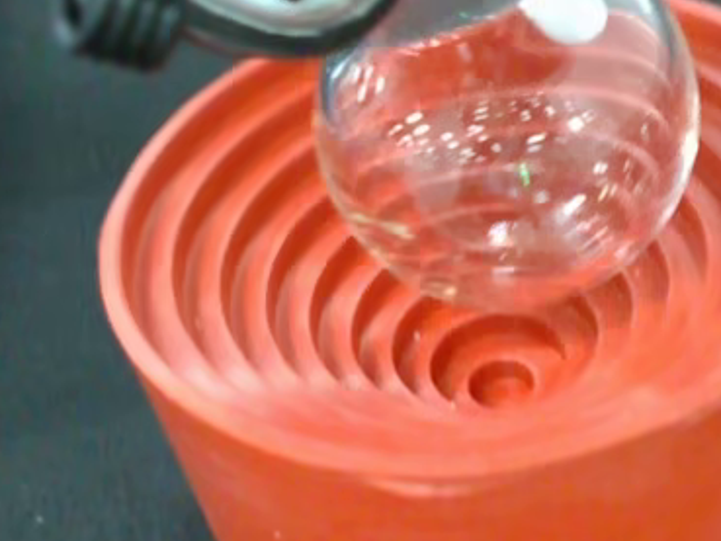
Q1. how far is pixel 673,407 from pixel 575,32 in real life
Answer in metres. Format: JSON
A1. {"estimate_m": 0.047}

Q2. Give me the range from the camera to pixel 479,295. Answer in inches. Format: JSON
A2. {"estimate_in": 5.9}

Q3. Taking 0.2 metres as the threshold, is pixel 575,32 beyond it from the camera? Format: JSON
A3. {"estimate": false}

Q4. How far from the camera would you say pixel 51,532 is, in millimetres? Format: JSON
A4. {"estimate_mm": 186}

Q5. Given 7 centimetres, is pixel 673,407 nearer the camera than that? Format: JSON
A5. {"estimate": false}

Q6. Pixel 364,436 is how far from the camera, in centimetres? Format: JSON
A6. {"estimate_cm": 13.4}

